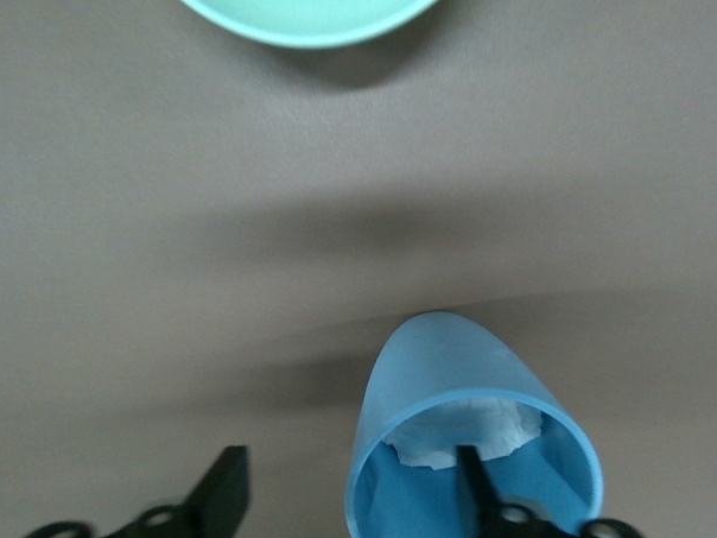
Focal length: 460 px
### The green bowl located at (x=311, y=24) or the blue cup located at (x=441, y=359) — which is the hand nearer to?
the blue cup

